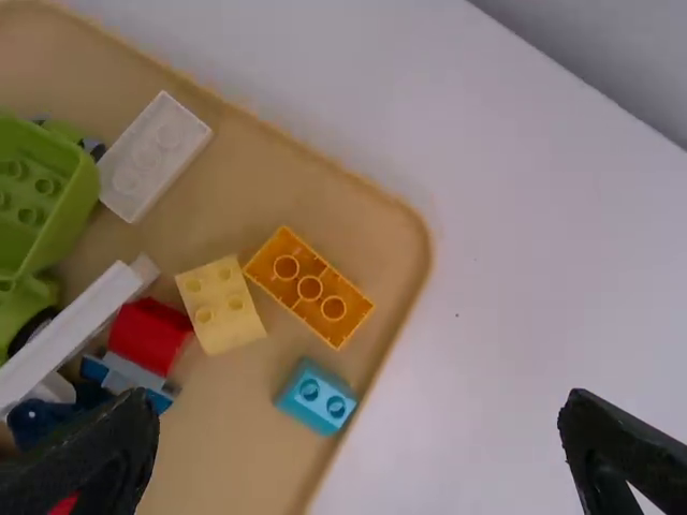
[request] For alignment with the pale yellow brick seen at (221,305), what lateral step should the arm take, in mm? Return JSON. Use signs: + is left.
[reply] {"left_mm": 67}
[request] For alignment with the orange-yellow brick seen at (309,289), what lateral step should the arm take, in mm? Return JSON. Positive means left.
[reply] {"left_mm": 23}
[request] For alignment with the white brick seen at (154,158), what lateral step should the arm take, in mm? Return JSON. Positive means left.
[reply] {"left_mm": 105}
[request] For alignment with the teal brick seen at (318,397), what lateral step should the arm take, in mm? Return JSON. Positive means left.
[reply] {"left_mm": 18}
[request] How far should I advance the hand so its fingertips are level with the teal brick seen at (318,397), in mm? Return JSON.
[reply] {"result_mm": 88}
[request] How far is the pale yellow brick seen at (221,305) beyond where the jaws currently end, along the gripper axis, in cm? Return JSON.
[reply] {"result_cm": 11.2}
